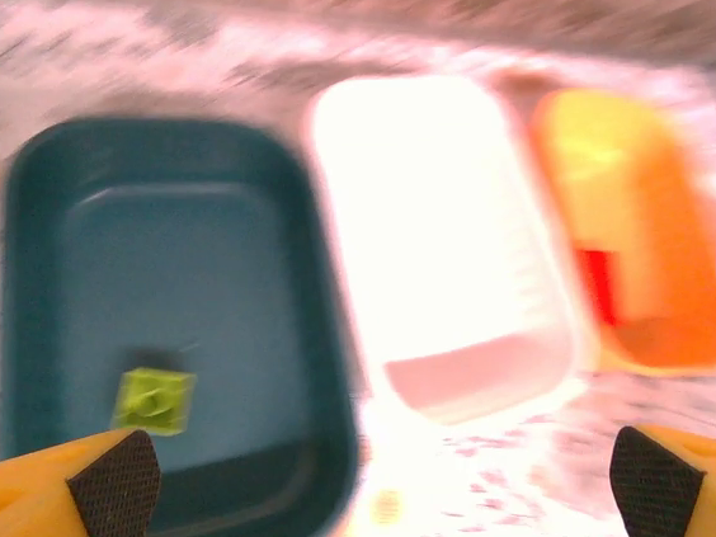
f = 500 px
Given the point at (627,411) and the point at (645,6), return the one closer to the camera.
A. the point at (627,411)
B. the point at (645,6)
A
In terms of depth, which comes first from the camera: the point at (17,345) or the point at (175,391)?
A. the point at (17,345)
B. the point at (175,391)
A
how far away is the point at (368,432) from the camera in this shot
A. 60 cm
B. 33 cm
B
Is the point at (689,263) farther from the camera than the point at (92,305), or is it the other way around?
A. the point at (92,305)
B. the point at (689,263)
B
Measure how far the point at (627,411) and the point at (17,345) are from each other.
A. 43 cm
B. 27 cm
A
